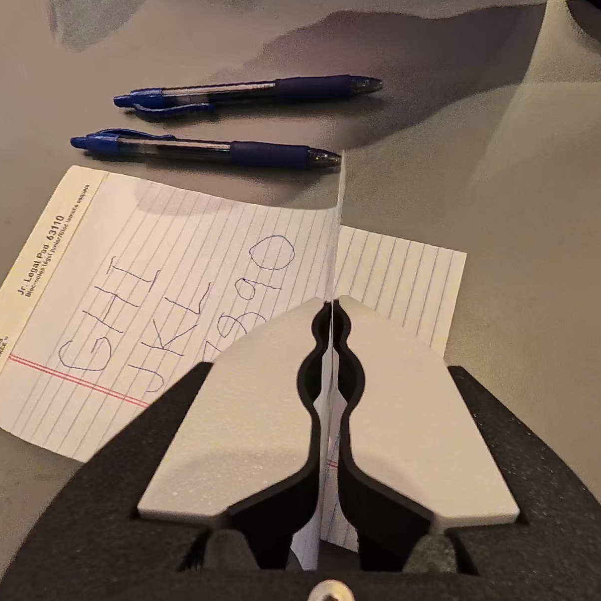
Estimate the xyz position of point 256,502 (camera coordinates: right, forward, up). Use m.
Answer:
(-0.007, 0.064, -0.033)

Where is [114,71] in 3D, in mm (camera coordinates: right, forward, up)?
(-104, 251, 130)

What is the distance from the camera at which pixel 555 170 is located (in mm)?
182

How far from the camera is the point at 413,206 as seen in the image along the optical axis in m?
0.187

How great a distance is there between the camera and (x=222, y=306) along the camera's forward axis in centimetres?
18.3

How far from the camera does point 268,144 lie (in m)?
0.201

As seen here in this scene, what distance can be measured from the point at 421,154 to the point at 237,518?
0.185 metres

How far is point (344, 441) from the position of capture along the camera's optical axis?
0.075 metres

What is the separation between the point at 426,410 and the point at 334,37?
0.750 ft

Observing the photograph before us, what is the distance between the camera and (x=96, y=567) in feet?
0.186

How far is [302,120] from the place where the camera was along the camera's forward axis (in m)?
0.216

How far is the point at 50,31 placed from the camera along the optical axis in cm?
27.2

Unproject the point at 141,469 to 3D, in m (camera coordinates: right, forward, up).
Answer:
(-0.027, 0.071, -0.030)

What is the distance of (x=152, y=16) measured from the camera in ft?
0.865
